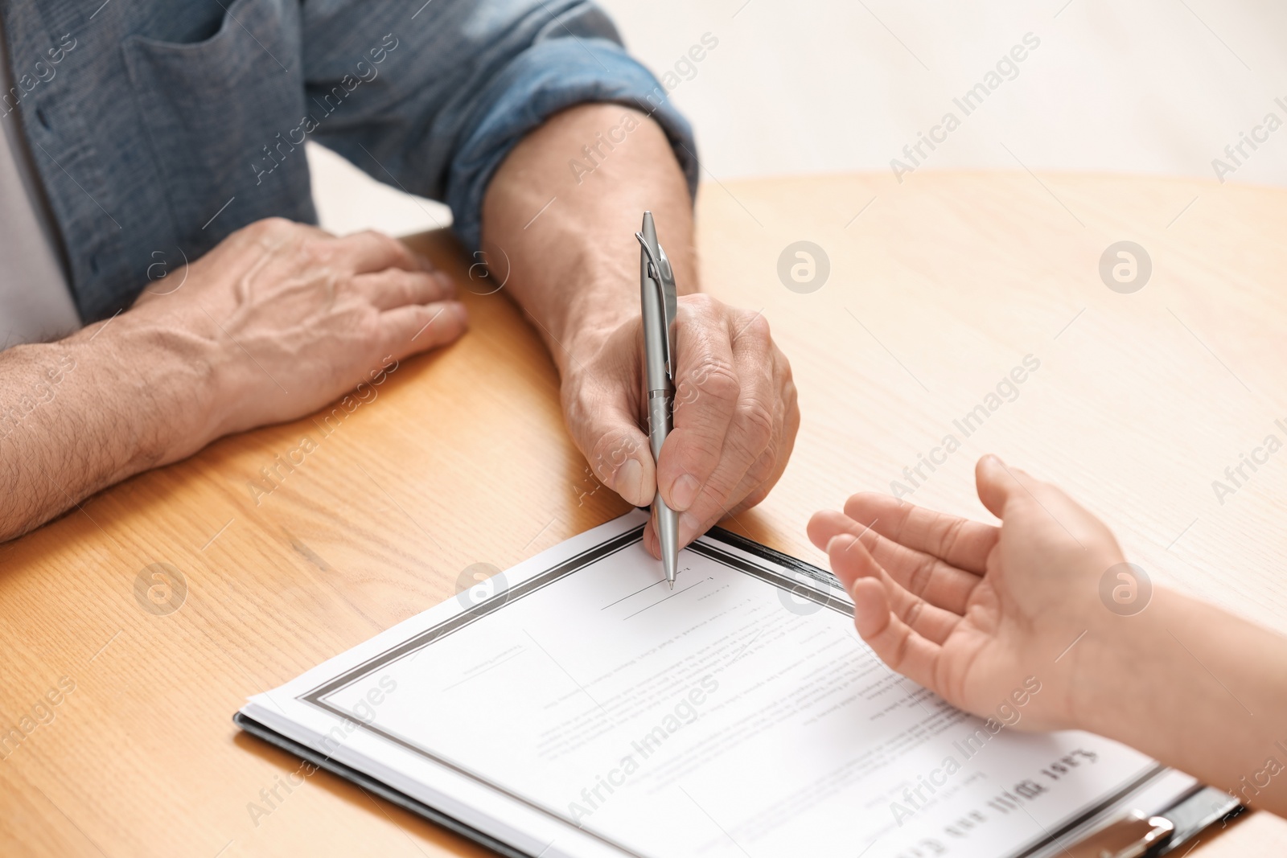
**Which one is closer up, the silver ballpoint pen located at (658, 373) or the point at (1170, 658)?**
the point at (1170, 658)

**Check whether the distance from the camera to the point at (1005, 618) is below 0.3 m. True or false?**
false

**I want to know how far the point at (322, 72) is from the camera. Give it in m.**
approx. 0.733 m

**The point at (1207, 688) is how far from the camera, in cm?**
approx. 44.6 cm

